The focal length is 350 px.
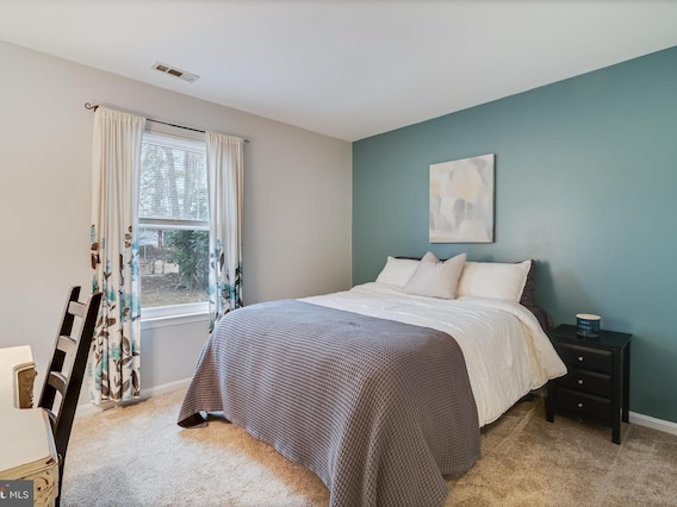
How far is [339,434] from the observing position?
4.87 feet

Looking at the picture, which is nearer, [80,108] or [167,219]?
[80,108]

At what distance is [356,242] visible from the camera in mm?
4411

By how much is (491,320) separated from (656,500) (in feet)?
3.47

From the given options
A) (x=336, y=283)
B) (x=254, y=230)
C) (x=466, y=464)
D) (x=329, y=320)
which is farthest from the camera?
(x=336, y=283)

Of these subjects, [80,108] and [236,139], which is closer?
[80,108]

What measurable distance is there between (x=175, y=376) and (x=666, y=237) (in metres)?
3.81

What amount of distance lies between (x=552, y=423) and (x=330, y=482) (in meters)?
1.76

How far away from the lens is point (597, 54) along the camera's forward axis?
2379 millimetres

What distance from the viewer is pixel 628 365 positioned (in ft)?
8.07

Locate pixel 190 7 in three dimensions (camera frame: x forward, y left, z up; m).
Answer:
(1.88, 0.81, 1.33)

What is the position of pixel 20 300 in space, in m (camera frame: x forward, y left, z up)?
(2.25, 2.08, -0.31)

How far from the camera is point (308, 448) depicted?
1.67 metres

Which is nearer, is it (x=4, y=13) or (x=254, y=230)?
(x=4, y=13)

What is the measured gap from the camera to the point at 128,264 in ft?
8.61

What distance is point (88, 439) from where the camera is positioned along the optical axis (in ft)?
7.07

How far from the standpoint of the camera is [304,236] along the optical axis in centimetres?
394

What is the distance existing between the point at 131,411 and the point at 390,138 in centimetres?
358

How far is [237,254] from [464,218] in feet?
7.05

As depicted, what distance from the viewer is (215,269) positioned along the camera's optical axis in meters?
3.10

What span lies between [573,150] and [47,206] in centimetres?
385

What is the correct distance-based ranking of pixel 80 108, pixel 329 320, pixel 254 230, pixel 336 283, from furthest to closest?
1. pixel 336 283
2. pixel 254 230
3. pixel 80 108
4. pixel 329 320

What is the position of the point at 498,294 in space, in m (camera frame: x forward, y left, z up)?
(2.70, -1.23, -0.32)
